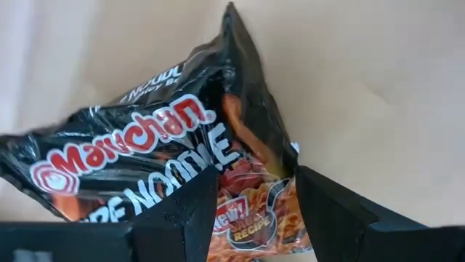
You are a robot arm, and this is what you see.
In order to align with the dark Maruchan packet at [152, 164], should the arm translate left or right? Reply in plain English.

Left, judging by the image.

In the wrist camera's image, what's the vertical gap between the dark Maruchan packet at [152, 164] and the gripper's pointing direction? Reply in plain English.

Should be 9 millimeters up.

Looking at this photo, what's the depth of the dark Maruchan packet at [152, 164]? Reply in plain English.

101 millimeters or so.

